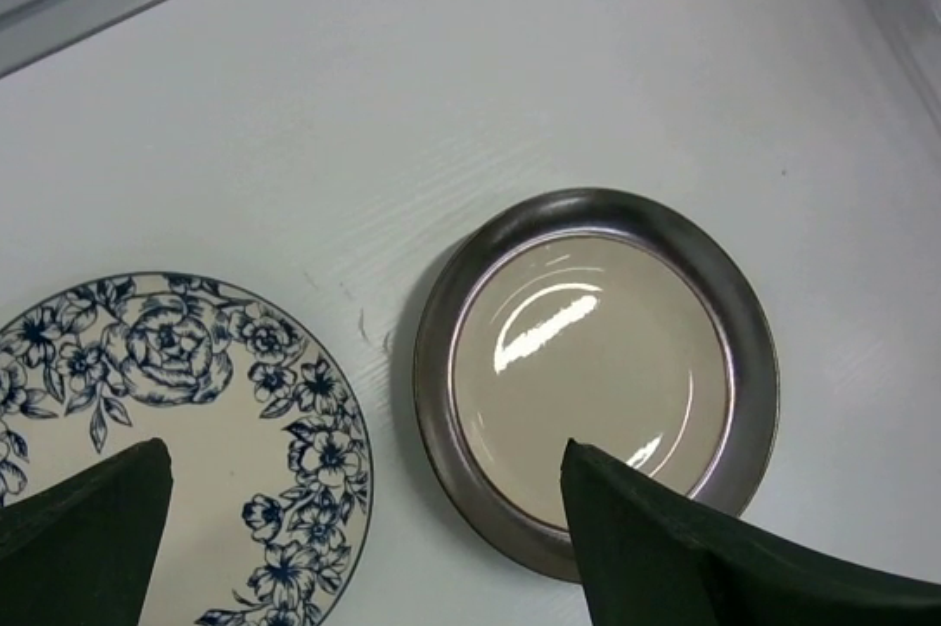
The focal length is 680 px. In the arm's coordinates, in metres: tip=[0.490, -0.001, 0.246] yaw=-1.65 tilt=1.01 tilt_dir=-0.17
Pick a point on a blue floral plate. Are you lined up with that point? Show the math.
Blue floral plate: at (185, 360)
Where the gripper would land if lowered straight down: (322, 464)
Gap right in the image ≈ -0.072 m
Gap up in the image ≈ 0.055 m
Image right, in the arm's axes = (cos(yaw), sin(yaw)) = (cos(-1.65), sin(-1.65)) = (-0.079, -0.997)
Image up, in the arm's axes = (-sin(yaw), cos(yaw)) = (0.997, -0.079)
Move = gap right × image right + gap up × image up = -0.072 × (-0.079, -0.997) + 0.055 × (0.997, -0.079) = (0.061, 0.067) m
New position = tip + move = (0.490, -0.001) + (0.061, 0.067) = (0.551, 0.066) m
Length of the move = √(0.061² + 0.067²) = 0.091 m
Lined up (within 0.02 m)? 0.091 ≥ 0.02, so no
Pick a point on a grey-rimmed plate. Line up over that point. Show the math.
Grey-rimmed plate: at (592, 213)
Where the gripper would land if lowered straight down: (322, 464)
Gap right in the image ≈ 0.154 m
Gap up in the image ≈ 0.143 m
Image right, in the arm's axes = (cos(yaw), sin(yaw)) = (cos(-1.65), sin(-1.65)) = (-0.079, -0.997)
Image up, in the arm's axes = (-sin(yaw), cos(yaw)) = (0.997, -0.079)
Move = gap right × image right + gap up × image up = 0.154 × (-0.079, -0.997) + 0.143 × (0.997, -0.079) = (0.130, -0.165) m
New position = tip + move = (0.490, -0.001) + (0.130, -0.165) = (0.620, -0.166) m
Length of the move = √(0.130² + (-0.165)²) = 0.210 m
Lined up before moving (within 0.02 m)? 0.210 ≥ 0.02, so no
